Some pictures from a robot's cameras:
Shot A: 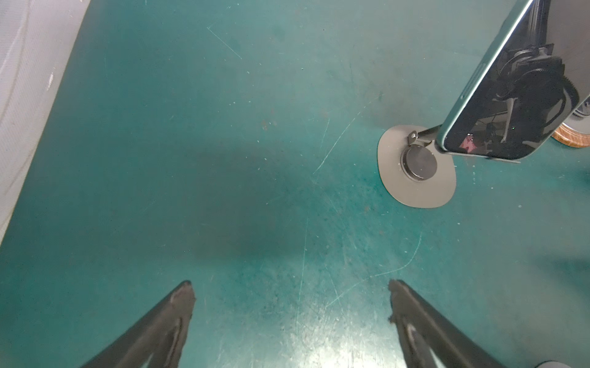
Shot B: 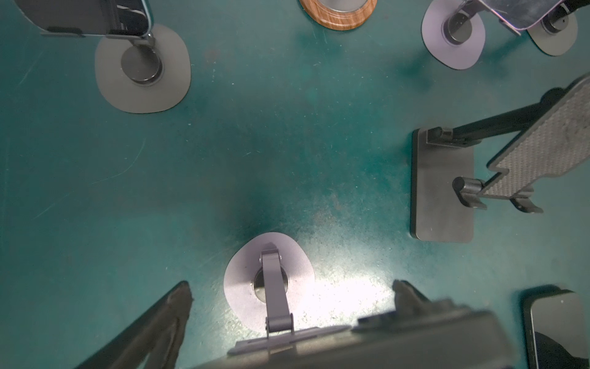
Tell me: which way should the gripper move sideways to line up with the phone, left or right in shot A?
right
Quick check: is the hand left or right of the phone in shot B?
right
